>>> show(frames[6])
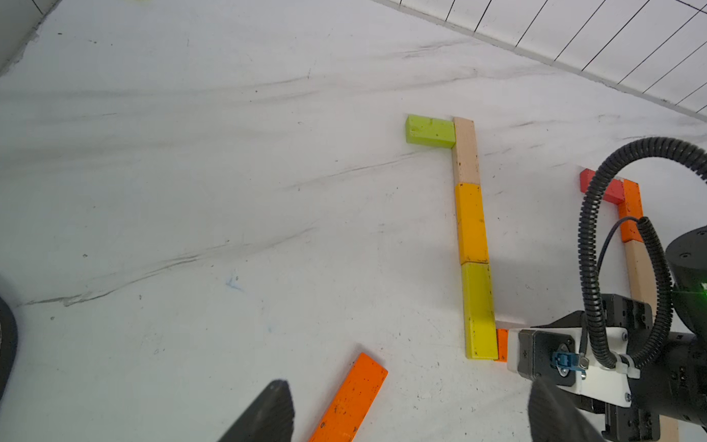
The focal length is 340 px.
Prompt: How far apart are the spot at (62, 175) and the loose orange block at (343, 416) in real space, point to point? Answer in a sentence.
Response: The segment joining the spot at (62, 175) and the loose orange block at (343, 416) has a length of 31.1 centimetres.

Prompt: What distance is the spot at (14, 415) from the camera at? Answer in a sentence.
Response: The camera sees the spot at (14, 415) at a depth of 28.2 centimetres.

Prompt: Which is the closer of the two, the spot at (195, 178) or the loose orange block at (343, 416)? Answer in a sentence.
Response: Out of the spot at (195, 178) and the loose orange block at (343, 416), closest to the camera is the loose orange block at (343, 416).

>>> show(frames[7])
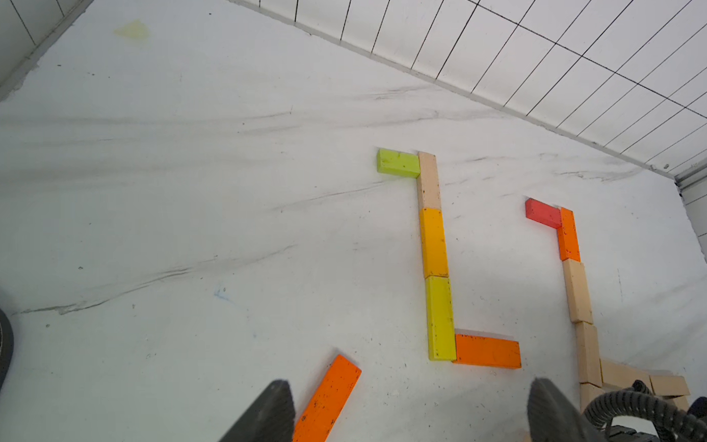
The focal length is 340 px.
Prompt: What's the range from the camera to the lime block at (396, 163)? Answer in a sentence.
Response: The z-distance from the camera to the lime block at (396, 163) is 46.9 centimetres.

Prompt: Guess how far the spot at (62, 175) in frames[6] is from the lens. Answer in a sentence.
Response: In camera coordinates, the spot at (62, 175) in frames[6] has a depth of 33.8 centimetres.

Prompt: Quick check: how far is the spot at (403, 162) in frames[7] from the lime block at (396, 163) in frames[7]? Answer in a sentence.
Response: The distance of the spot at (403, 162) in frames[7] from the lime block at (396, 163) in frames[7] is about 1.1 centimetres.

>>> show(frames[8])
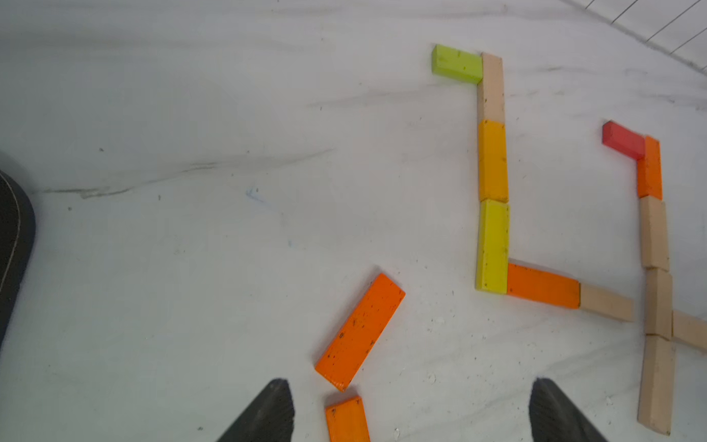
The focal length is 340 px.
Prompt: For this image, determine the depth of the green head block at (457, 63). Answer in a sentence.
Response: The depth at the green head block at (457, 63) is 37.4 centimetres.

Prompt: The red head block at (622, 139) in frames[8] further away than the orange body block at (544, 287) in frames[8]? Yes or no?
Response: yes

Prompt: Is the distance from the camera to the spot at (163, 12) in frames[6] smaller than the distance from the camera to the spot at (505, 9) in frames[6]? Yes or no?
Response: yes

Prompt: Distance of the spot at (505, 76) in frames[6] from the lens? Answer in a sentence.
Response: The spot at (505, 76) in frames[6] has a depth from the camera of 47.3 centimetres.

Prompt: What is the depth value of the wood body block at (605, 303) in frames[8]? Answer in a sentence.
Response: Measured from the camera, the wood body block at (605, 303) in frames[8] is 34.5 centimetres away.

